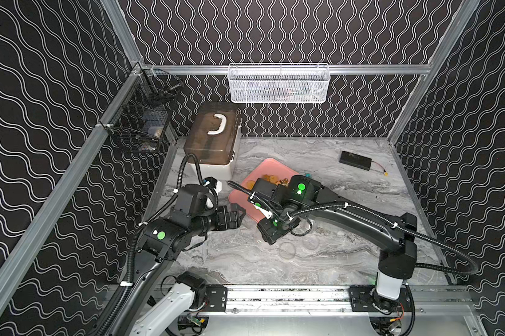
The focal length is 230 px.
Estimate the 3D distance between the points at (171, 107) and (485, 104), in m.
1.231
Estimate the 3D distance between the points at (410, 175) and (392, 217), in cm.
77.7
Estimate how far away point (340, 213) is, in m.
0.451
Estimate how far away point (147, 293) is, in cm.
43.8
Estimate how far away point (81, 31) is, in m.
0.656
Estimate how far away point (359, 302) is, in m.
0.751
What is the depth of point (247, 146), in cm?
119.5
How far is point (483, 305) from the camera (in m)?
0.722
